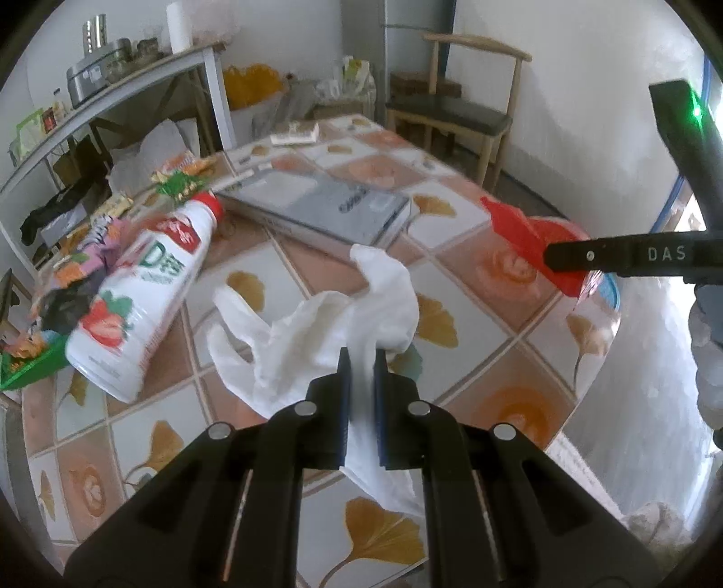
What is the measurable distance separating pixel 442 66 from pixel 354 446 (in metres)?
1.97

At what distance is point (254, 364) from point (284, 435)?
9.7 centimetres

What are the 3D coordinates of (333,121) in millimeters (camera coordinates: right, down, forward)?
(-59, -326, 475)

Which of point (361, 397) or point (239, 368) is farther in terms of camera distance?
point (239, 368)

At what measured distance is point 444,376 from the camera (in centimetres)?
16.0

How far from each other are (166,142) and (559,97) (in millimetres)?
1850

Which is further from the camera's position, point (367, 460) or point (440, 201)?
point (440, 201)

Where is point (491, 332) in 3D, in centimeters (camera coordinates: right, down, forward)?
(8.9, 3.1, 17.7)

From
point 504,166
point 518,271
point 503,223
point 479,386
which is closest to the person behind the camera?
point 479,386

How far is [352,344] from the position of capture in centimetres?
12.9

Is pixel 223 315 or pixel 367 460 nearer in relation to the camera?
pixel 367 460

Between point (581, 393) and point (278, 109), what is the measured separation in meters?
1.53

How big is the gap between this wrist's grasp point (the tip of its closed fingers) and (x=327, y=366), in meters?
0.02

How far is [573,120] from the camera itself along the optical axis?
2.561ft

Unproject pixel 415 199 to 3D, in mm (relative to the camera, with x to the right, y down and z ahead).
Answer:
(56, -94, 282)

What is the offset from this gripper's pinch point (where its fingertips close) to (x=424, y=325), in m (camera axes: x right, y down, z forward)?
(0.042, -0.009, 0.054)

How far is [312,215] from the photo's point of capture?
0.22 meters

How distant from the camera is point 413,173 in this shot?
32.3cm

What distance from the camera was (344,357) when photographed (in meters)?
0.12

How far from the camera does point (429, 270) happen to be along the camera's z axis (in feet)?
0.71

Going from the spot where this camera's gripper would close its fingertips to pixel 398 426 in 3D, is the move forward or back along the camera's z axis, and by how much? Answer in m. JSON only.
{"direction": "back", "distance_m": 0.058}

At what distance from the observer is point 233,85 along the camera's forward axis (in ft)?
3.82

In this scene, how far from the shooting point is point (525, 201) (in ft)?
3.70

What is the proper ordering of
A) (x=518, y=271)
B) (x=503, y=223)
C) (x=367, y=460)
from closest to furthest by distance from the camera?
(x=367, y=460), (x=503, y=223), (x=518, y=271)

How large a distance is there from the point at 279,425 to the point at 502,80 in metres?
1.64

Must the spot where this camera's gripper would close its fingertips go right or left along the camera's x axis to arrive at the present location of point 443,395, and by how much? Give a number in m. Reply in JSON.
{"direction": "right", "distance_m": 0.048}

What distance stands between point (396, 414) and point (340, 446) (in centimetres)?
1.9
